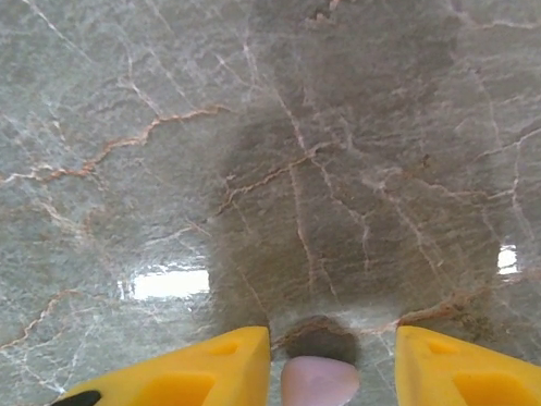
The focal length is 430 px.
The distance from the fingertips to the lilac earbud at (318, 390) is 0.010 m.
